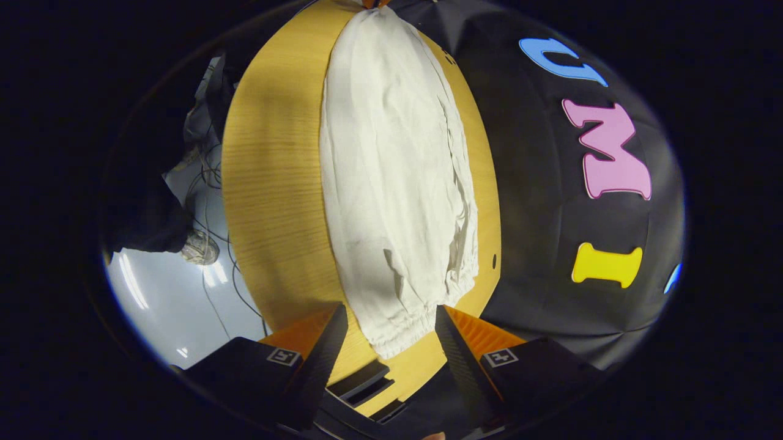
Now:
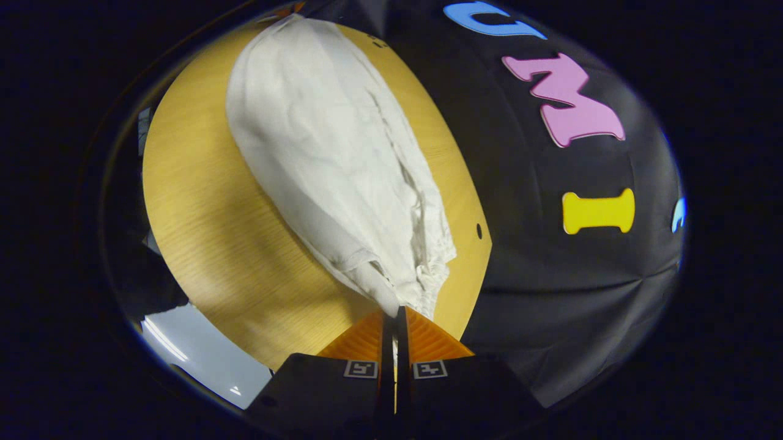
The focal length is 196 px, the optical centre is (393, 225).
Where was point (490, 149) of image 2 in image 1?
[525, 185]
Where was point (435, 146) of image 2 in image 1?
[481, 171]
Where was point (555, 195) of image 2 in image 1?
[572, 242]
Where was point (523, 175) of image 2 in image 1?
[549, 217]
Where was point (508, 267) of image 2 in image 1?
[509, 303]
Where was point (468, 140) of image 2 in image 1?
[507, 172]
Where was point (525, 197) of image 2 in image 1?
[545, 239]
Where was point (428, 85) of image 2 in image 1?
[485, 111]
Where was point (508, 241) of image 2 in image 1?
[516, 278]
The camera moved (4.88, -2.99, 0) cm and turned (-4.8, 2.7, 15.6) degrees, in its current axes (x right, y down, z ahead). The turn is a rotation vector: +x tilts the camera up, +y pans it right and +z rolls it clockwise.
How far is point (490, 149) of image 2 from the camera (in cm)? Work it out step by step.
Same point in image 1: (525, 185)
Lens distortion: too large to triangulate
Depth ≈ 63.8 cm
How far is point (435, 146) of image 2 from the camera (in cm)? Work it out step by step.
Same point in image 1: (481, 171)
Lens distortion: too large to triangulate
Depth ≈ 48.8 cm
